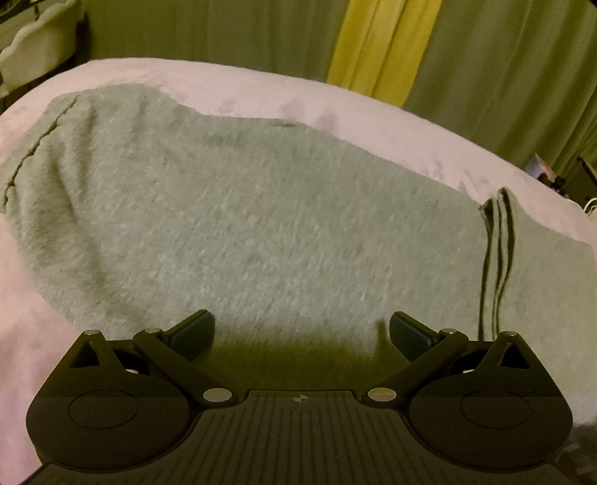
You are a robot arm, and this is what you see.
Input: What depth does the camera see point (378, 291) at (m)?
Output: 0.19 m
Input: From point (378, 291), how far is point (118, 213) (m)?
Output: 0.21 m
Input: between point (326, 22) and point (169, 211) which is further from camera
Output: point (326, 22)
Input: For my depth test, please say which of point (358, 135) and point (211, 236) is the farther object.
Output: point (358, 135)
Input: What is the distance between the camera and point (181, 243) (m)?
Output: 0.19 m
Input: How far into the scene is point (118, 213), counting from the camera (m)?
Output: 0.17 m
